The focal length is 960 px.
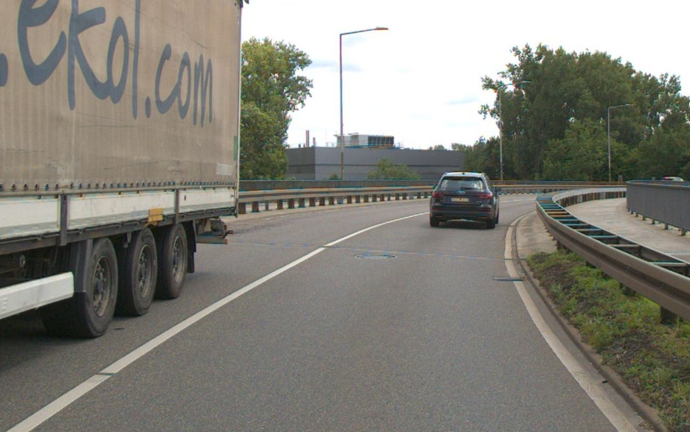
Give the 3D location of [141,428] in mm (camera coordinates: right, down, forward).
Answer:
(-1258, 1249, 6080)

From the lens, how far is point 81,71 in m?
7.74

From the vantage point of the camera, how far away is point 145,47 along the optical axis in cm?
940

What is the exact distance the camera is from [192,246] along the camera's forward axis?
11723mm

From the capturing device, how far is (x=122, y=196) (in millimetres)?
8735

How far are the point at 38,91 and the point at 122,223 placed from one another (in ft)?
6.95

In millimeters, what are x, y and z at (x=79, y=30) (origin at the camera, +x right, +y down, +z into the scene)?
(-2108, -1406, 7697)

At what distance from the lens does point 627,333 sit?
818 cm

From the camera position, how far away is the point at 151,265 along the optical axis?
10.3 m

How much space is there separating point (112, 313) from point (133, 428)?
2992mm

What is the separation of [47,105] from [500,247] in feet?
42.6

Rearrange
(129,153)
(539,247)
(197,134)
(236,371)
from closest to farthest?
1. (236,371)
2. (129,153)
3. (197,134)
4. (539,247)

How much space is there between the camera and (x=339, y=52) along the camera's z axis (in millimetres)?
50937

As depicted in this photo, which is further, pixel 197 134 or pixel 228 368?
pixel 197 134

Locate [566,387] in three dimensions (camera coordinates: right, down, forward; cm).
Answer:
(163, 121, 708)

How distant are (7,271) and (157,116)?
3543 mm

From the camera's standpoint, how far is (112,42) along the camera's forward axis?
8.42 metres

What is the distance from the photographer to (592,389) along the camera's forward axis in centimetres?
708

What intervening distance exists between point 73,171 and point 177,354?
1.81 metres

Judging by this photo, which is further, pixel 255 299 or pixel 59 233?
pixel 255 299

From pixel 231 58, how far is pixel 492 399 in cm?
787

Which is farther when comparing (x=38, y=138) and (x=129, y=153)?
(x=129, y=153)

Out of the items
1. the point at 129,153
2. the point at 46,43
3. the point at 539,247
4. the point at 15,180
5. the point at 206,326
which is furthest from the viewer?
the point at 539,247
